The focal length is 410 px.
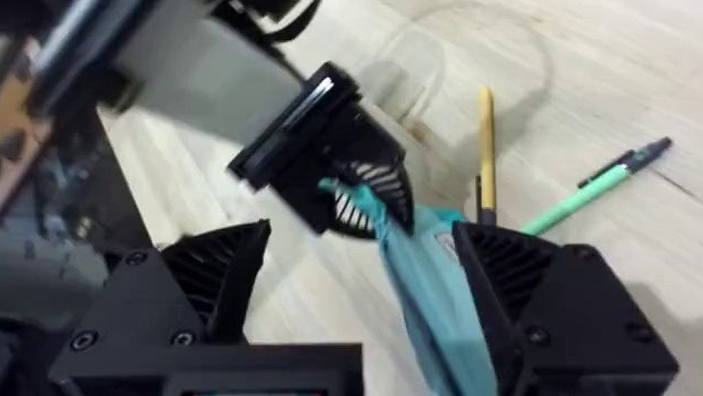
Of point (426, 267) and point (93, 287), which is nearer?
point (426, 267)

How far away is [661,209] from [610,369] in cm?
23.2

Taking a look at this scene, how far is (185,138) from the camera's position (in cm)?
60.9

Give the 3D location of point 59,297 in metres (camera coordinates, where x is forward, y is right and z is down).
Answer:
(0.339, -0.240, 0.082)

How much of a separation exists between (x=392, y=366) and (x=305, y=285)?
12.3 cm

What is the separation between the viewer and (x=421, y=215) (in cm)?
33.0

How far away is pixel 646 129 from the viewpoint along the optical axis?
28.9 centimetres

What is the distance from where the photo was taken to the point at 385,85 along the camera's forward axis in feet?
1.402

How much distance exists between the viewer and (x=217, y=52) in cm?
21.6

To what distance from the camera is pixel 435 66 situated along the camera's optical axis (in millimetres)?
398

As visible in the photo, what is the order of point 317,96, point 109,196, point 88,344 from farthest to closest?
point 109,196 → point 317,96 → point 88,344

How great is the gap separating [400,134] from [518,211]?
13.8 cm

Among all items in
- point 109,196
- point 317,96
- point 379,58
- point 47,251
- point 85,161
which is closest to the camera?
point 317,96

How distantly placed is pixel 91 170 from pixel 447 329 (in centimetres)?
286.7

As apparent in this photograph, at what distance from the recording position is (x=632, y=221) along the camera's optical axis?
0.927 ft

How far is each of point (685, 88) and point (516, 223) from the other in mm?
148

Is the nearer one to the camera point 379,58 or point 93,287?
point 93,287

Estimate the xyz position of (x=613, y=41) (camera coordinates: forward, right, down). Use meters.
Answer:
(0.313, 0.205, -0.122)

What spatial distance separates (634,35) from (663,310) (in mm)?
203

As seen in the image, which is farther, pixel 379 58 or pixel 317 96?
pixel 379 58

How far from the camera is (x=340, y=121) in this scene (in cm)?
26.3

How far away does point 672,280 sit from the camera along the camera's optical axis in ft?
0.867

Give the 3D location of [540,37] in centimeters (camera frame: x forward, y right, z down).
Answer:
(34.6, 16.2, -13.9)
